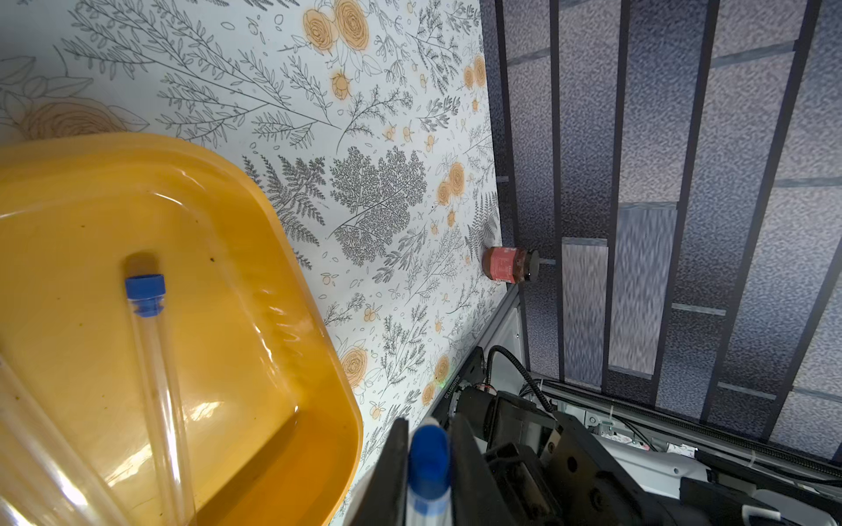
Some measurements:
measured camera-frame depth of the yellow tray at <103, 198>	15.1 centimetres
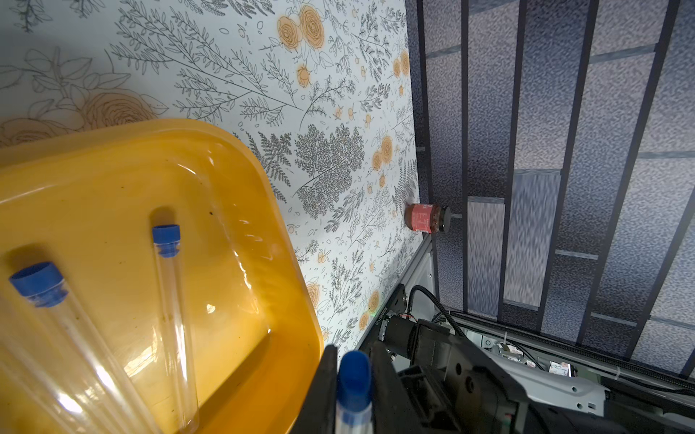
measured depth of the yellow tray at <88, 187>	14.5 centimetres
